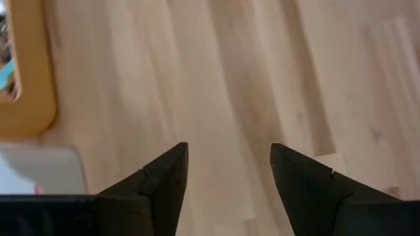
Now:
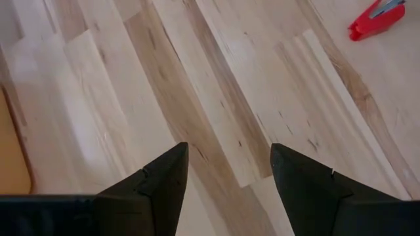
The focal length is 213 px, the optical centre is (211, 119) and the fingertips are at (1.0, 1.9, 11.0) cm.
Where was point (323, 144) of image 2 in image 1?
[386, 135]
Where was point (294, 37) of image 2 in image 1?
[384, 22]
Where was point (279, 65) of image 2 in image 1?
[359, 47]
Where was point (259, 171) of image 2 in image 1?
[313, 149]
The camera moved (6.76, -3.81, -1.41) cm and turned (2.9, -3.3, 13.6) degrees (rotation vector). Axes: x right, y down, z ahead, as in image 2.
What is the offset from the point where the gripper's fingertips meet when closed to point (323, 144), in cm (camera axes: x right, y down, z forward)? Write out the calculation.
Same point in image 1: (386, 135)
Lens distortion: small
Without the rotation = (386, 135) rotated by (-2.9, 3.3, -13.6) degrees = (408, 102)
Shift in x = 408 - 323 = 85 px
Pixels from centre = 408 - 211 = 197 px
Depth = (focal length × move right - pixels from centre × move ahead) / shift = (213 × 6.76 - 197 × (-1.41)) / 85 = (1439.88 - (-277.77)) / 85 = 1717.65 / 85 = 20.2 cm
Right of the camera ≈ 10.8 cm
Down from the camera ≈ 2.4 cm
From the fingertips = (right, down, depth) - fingertips = (10.8, 2.4, 20.2) - (1.0, 1.9, 11.0) = (9.8, 0.5, 9.2) cm
Between the fingers? no
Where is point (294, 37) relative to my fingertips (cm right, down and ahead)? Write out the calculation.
Same point in image 1: (384, 22)
Lens distortion: small
Without the rotation = (384, 22) rotated by (-2.9, 3.3, -13.6) degrees = (373, -9)
Shift in x = 373 - 294 = 79 px
Pixels from centre = 373 - 211 = 162 px
Depth = (focal length × move right - pixels from centre × move ahead) / shift = (213 × 6.76 - 162 × (-1.41)) / 79 = (1439.88 - (-228.42)) / 79 = 1668.3 / 79 = 21.1 cm
Right of the camera ≈ 8.4 cm
Down from the camera ≈ -8.2 cm
From the fingertips = (right, down, depth) - fingertips = (8.4, -8.2, 21.1) - (1.0, 1.9, 11.0) = (7.4, -10.1, 10.1) cm
Between the fingers? no
